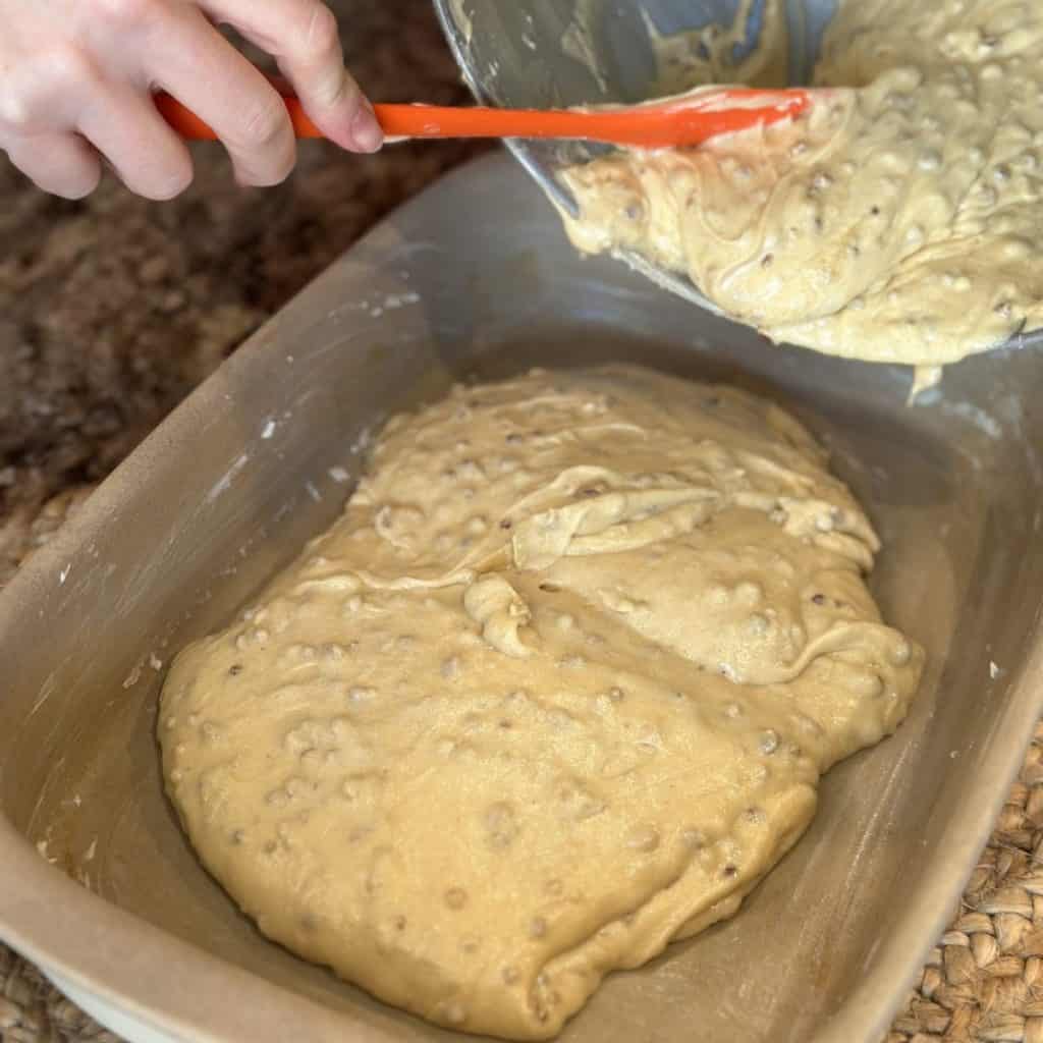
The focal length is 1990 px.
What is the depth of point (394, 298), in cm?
82.2
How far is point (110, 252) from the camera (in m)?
0.907
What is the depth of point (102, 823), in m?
0.694
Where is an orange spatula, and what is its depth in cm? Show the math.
Pixel: (552, 121)
Edges: (171, 121), (808, 105)
Size in pixels = sqrt((808 - 171)^2 + (121 - 105)^2) = 637 px
Actual size: about 22.0 cm
Depth = focal length * actual size / size in pixels = 1990 * 22.0 / 637 = 68.7 cm
